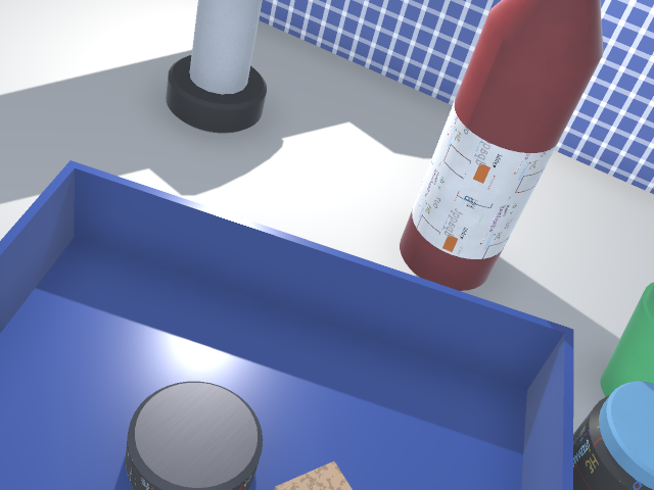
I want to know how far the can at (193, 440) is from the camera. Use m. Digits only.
0.498
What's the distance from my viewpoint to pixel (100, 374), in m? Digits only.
0.559
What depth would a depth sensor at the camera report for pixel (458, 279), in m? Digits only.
0.697
